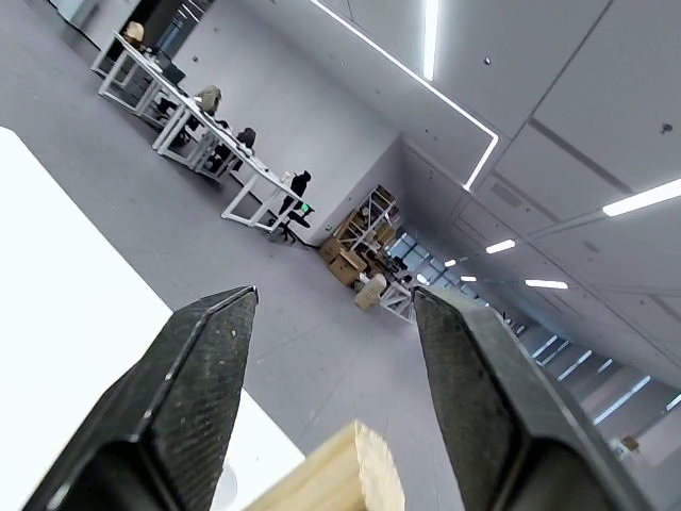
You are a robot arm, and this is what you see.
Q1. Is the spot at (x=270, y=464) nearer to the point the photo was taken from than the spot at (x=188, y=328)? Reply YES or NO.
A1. NO.

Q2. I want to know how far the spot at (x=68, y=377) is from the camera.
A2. 30.6 cm.

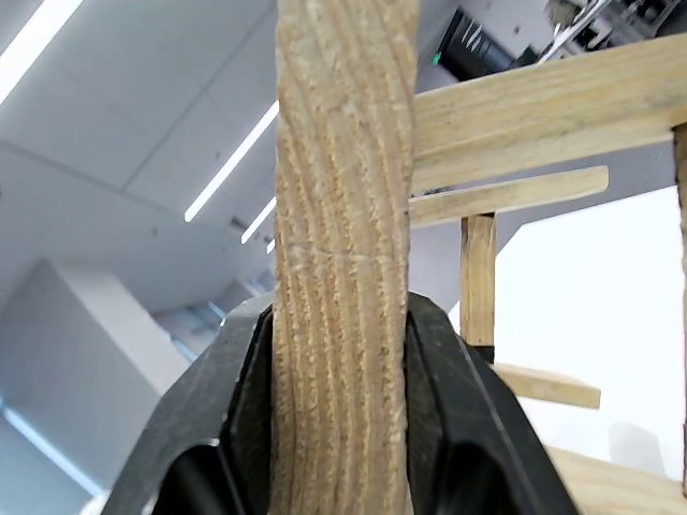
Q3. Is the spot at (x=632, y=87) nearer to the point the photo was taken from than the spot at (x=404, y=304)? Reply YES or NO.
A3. NO.

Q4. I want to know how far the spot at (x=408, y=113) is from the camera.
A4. 6.9 cm.

